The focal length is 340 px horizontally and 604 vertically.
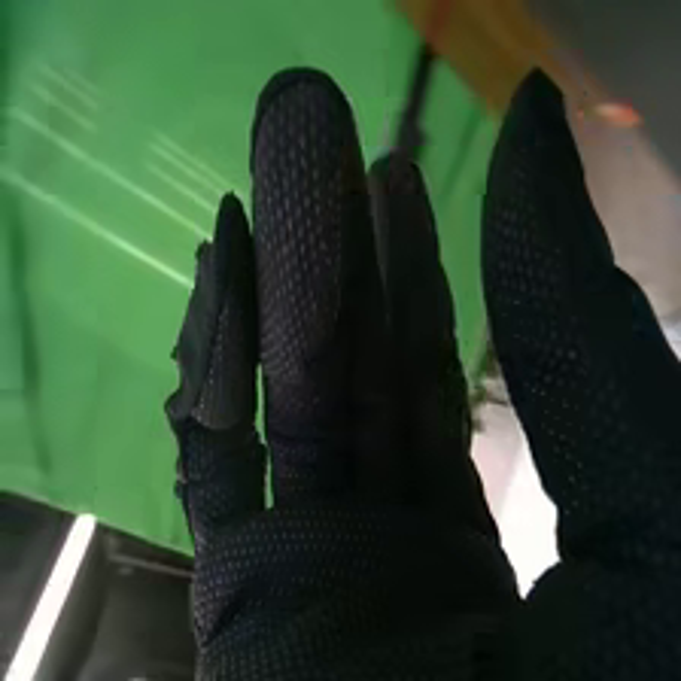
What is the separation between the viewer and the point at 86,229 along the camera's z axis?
3.383 ft

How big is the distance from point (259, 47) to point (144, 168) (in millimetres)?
407

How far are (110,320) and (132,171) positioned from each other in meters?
0.285

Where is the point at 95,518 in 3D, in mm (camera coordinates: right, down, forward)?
(-887, 362, 1218)

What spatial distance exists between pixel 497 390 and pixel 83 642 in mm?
3196

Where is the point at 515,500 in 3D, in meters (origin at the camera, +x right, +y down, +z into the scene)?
(1.373, 0.729, 2.738)

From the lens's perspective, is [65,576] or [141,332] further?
[65,576]

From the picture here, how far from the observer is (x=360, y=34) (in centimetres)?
109.5

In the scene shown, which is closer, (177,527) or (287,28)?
(287,28)

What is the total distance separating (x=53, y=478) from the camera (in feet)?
3.792

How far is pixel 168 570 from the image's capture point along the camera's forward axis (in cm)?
262.2

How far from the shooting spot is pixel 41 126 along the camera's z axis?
95.2 centimetres

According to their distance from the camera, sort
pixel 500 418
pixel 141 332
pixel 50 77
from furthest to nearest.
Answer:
1. pixel 500 418
2. pixel 141 332
3. pixel 50 77

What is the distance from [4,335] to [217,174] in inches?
27.21

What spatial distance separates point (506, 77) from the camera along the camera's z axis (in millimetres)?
300

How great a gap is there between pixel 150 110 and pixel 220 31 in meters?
0.245

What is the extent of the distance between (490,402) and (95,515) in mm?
2773

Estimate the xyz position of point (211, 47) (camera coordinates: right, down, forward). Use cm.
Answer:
(-39.4, -48.7, 101.4)

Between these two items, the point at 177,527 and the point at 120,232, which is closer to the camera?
the point at 120,232

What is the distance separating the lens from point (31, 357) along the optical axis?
3.498 ft

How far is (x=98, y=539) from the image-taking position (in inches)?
100.09

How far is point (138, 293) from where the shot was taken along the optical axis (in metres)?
1.103

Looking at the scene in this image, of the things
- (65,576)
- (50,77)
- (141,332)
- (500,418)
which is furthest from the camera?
(500,418)
